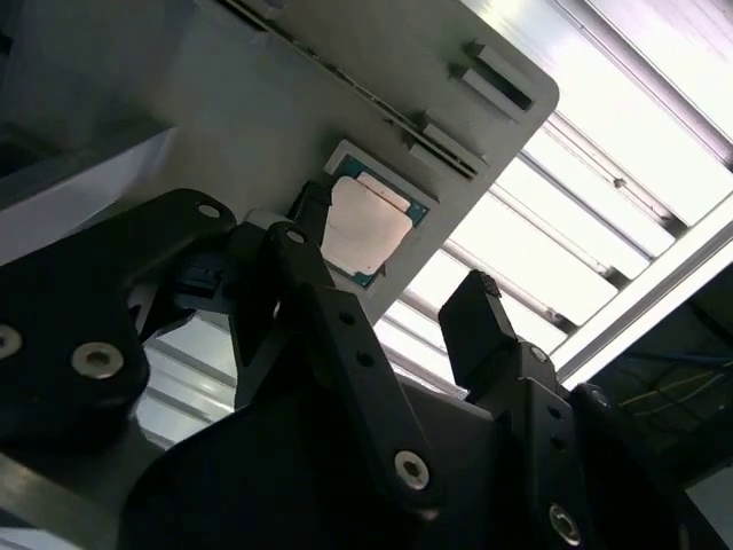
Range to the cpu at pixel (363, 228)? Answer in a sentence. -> The camera sees the cpu at pixel (363, 228) at a depth of 0.222 meters.
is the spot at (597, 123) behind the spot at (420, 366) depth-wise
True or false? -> False
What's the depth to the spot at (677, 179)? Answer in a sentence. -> The spot at (677, 179) appears at a camera distance of 0.231 meters.
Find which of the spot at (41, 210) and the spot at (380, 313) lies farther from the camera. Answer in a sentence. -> Seen from the camera, of the spot at (41, 210) and the spot at (380, 313) the further one is the spot at (380, 313).
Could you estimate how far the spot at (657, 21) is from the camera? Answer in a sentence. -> The depth of the spot at (657, 21) is 0.198 meters.
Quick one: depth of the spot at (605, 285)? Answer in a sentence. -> The camera depth at the spot at (605, 285) is 0.261 meters.
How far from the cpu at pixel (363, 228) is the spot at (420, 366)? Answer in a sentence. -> The distance separating the spot at (420, 366) and the cpu at pixel (363, 228) is roughly 0.112 meters.
